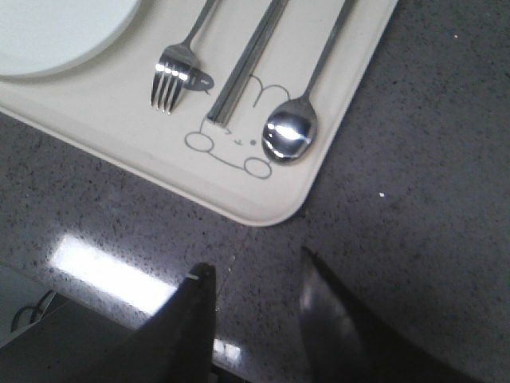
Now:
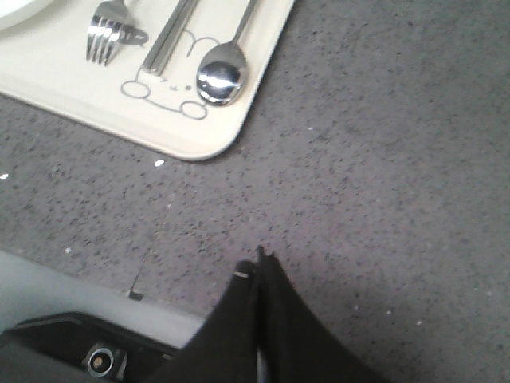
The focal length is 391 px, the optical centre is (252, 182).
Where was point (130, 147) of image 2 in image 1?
[192, 203]
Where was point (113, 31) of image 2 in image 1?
[179, 75]
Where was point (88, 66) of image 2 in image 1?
[153, 113]
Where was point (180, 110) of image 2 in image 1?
[244, 167]
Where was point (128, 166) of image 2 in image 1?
[190, 223]
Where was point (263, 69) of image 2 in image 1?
[336, 128]
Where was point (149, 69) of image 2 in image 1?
[214, 120]
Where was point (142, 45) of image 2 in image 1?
[207, 92]
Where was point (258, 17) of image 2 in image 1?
[333, 62]
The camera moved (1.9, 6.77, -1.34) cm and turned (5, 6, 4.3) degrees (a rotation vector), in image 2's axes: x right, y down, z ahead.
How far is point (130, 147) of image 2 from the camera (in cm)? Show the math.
Match in image 1: (192, 203)
Lens distortion: small
With the camera's turn undone = (192, 203) rotated by (-5, -6, -4.3) degrees = (152, 244)
Shift in y = 244 − 147 = 97 px
Pixels from centre = 244 − 182 = 62 px
Depth = (focal length × move down − pixels from centre × move ahead) ÷ shift = (391 × 6.77 − 62 × (-1.34)) ÷ 97 = (2647.07 − (-83.08)) ÷ 97 = 2730.15 ÷ 97 = 28.1 cm
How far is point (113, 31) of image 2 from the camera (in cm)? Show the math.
Match in image 1: (179, 75)
Lens distortion: small
With the camera's turn undone = (179, 75) rotated by (-5, -6, -4.3) degrees = (131, 116)
Shift in y = 116 − 31 = 85 px
Pixels from centre = 116 − 182 = -66 px
Depth = (focal length × move down − pixels from centre × move ahead) ÷ shift = (391 × 6.77 − (-66) × (-1.34)) ÷ 85 = (2647.07 − 88.44) ÷ 85 = 2558.63 ÷ 85 = 30.1 cm
